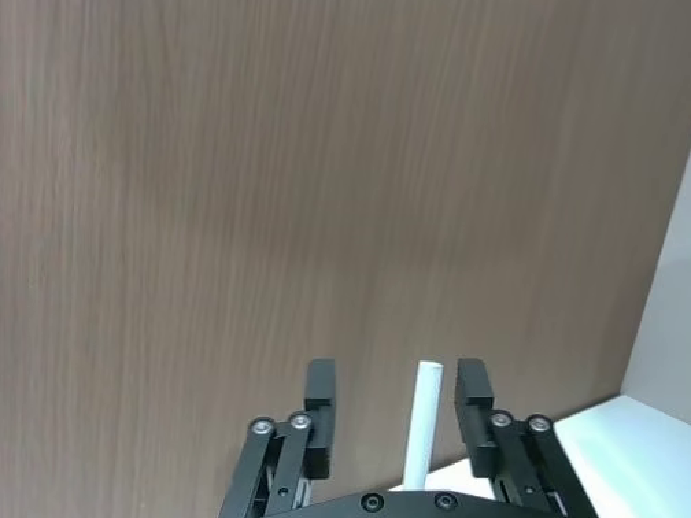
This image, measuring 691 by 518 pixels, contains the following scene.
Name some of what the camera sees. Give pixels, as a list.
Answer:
- straw (421,420)

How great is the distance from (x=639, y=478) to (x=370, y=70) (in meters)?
0.50

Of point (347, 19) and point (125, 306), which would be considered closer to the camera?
point (125, 306)

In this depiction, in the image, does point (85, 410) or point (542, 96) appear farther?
point (542, 96)

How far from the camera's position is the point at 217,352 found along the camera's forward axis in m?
0.31

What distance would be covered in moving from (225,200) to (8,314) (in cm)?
10.9

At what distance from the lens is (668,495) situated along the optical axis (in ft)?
1.69

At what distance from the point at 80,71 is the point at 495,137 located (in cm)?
28.5

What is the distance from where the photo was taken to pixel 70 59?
231mm

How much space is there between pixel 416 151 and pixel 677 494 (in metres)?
0.46

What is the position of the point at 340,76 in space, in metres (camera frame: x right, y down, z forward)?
(-0.002, -0.103, 0.308)

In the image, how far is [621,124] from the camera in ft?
1.72

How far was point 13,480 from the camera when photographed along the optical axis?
0.864 feet

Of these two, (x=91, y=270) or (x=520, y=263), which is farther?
(x=520, y=263)

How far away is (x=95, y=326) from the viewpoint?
10.36 inches

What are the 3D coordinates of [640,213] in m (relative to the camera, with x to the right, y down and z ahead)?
(0.343, -0.054, 0.607)

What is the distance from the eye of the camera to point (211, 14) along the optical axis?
0.849 feet

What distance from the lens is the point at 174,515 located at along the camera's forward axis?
326 mm
